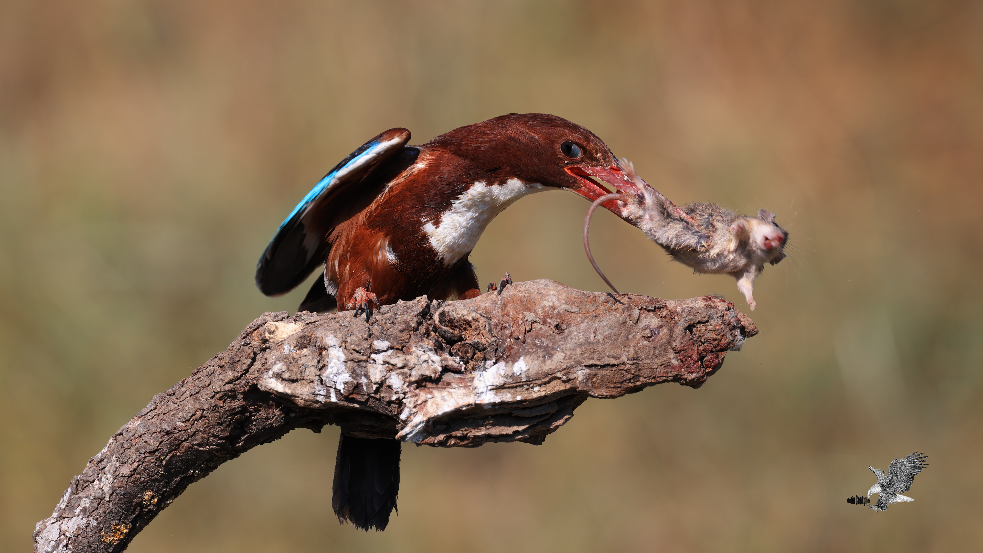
State how much farther from the camera the white-throated kingfisher located at (421, 240) is than the surface at (450, 346).
=> 2.6 inches
Checking: how far is the dead mouse located at (698, 233) from my camera right now?
=> 12.4 inches
Depth of the surface at (507, 331) from the viewer?
=> 12.4 inches
